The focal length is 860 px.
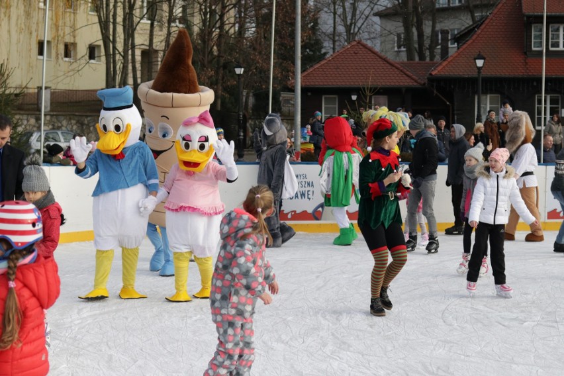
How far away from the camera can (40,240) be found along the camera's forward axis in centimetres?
503

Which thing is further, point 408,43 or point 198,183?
point 408,43

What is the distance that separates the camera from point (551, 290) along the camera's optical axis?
27.0ft

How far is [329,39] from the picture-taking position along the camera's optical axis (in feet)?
149

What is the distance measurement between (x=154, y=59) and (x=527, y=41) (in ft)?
54.5

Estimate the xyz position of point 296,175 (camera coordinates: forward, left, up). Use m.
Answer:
(13.18, -0.22, 0.19)

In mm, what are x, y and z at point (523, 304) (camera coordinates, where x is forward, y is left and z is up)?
(7539, -2119, -1023)

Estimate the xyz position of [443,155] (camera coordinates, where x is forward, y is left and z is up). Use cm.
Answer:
(1405, -264, 52)

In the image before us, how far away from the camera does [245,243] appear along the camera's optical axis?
483 cm

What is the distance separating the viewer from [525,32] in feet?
108

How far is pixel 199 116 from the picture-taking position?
7.42 meters

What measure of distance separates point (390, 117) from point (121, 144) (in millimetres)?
4952

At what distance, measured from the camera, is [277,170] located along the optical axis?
1125cm

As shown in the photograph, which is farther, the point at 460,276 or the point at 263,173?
the point at 263,173

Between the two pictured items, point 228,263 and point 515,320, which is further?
point 515,320

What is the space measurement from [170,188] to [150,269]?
1901 mm

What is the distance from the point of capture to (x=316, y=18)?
37.7m

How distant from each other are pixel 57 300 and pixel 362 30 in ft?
132

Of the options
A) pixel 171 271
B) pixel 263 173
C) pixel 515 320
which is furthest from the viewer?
pixel 263 173

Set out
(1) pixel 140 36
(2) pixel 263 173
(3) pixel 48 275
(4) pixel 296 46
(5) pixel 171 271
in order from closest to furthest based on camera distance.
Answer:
(3) pixel 48 275
(5) pixel 171 271
(2) pixel 263 173
(4) pixel 296 46
(1) pixel 140 36

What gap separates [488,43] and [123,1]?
15102mm

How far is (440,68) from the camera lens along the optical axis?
32.7 meters

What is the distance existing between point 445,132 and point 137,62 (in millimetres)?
20573
